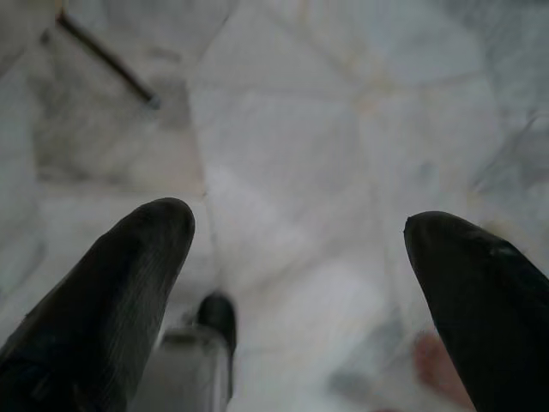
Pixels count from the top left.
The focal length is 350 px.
Say which is more distant from the camera: the spot at (35, 262) or the spot at (160, 253). Tell me briefly.
It's the spot at (35, 262).

Camera distance of the spot at (284, 106)? Tell me briefly.
0.694 meters from the camera.

What is the distance between the camera and the spot at (231, 191)? Tell me briefly.
Close to 0.666 meters.

I'd like the distance from the camera to the spot at (191, 195). Tell me briefly.
Estimated at 0.659 meters.

